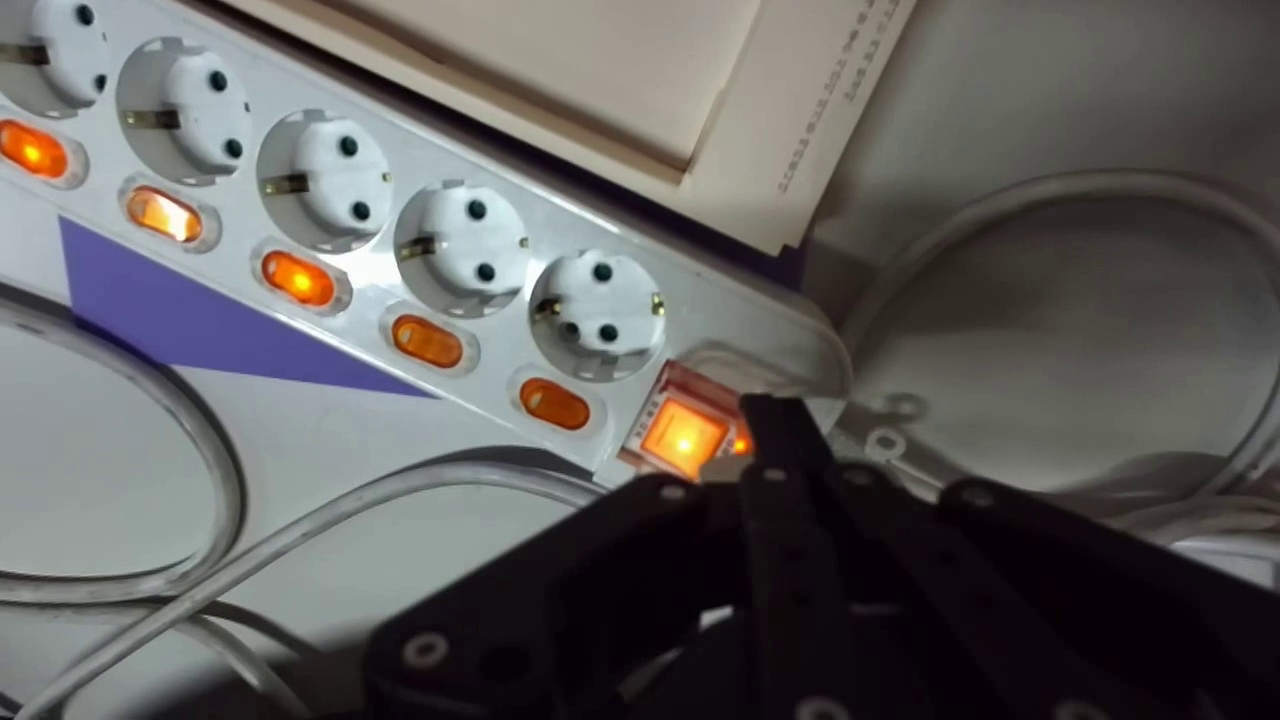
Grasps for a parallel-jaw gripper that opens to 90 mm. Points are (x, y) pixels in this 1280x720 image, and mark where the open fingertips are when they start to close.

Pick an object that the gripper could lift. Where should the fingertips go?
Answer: [[827, 493], [916, 362]]

